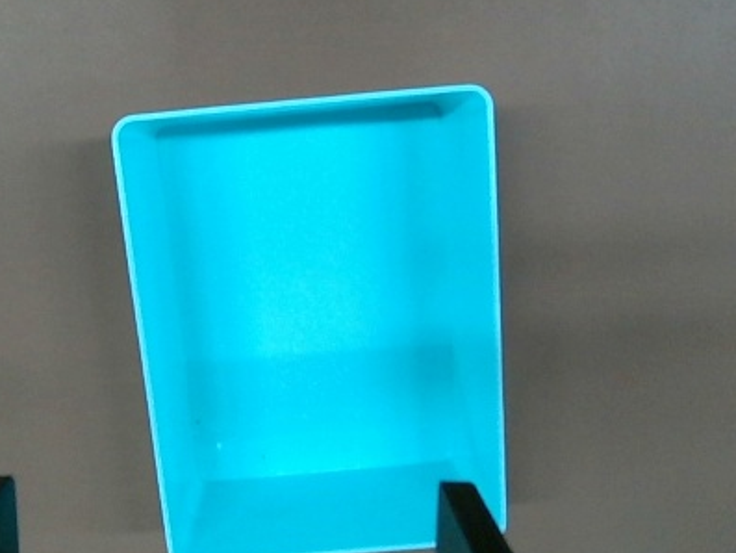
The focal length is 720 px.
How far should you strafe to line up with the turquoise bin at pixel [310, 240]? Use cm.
right: 3.7cm

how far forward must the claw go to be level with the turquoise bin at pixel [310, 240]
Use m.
0.392m

